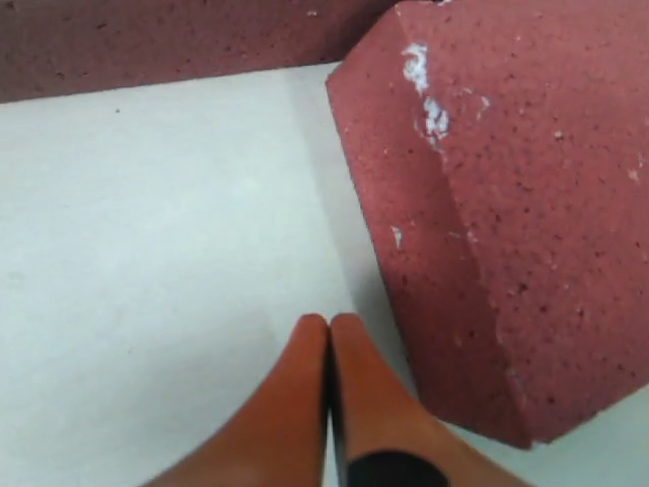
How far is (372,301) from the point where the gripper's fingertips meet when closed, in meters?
0.05

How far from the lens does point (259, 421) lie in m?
0.07

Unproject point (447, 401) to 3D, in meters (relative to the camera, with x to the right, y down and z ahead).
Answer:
(0.038, 0.055, 0.154)

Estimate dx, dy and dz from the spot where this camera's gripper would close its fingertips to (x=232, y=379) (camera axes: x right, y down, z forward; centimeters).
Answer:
(-2.8, 1.5, 2.8)

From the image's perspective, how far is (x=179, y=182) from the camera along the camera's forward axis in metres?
0.15

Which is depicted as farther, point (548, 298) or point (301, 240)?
point (301, 240)

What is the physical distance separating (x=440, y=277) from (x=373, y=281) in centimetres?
3.3

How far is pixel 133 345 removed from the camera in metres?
0.14

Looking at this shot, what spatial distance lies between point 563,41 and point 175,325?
0.464 ft

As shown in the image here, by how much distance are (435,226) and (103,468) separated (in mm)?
109

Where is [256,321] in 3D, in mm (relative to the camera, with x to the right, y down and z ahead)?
(-21, 31, 153)

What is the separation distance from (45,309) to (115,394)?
0.03 metres

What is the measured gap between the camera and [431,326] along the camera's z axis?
5.93 inches

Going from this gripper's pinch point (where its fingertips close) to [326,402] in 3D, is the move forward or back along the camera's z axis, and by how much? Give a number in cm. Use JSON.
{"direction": "back", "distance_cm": 2.4}

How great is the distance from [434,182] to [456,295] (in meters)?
0.03

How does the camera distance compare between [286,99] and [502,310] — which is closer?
[502,310]

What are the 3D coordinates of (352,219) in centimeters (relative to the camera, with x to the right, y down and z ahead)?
(1.0, 0.0, 16.9)

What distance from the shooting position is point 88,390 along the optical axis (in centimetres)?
13.4

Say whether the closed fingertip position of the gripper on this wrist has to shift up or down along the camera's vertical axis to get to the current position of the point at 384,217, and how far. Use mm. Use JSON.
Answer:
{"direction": "up", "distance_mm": 33}

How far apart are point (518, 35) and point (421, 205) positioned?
0.06 m

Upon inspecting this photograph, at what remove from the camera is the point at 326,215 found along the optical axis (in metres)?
0.17

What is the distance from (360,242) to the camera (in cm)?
16.9

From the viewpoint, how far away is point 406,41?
0.425ft

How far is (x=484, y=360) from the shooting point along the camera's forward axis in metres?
0.13
